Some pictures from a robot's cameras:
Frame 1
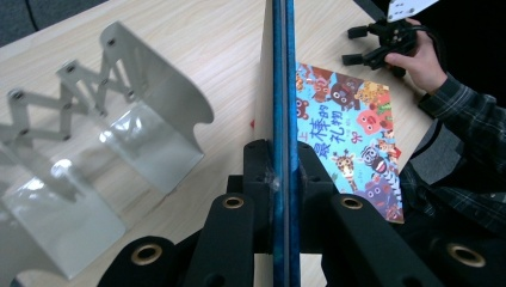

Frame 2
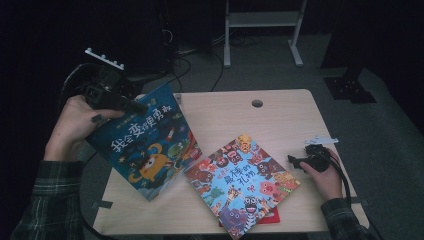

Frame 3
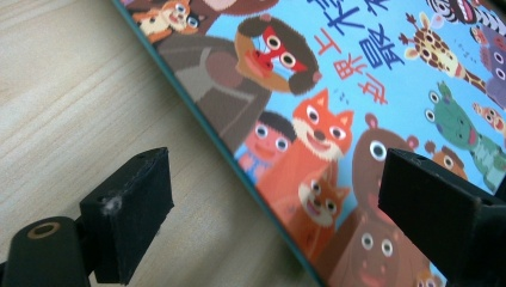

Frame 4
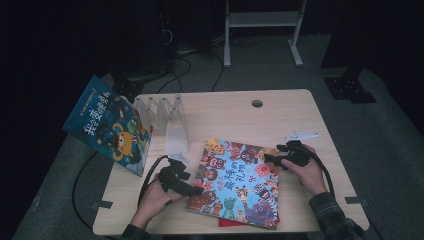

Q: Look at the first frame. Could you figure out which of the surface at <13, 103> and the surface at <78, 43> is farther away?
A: surface at <78, 43>
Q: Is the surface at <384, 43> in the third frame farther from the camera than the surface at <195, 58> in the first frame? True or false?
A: false
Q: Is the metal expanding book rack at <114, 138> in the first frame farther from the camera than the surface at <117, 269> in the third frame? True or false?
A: true
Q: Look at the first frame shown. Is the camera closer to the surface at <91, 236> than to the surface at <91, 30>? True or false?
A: true
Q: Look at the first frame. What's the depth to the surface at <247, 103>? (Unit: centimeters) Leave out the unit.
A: 46.2
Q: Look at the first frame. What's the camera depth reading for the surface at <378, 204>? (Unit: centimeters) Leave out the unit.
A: 41.5
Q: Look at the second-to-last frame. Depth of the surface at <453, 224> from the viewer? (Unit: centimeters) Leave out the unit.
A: 6.4
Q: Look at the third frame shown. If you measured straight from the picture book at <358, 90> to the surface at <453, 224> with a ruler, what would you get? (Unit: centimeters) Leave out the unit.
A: 8.9
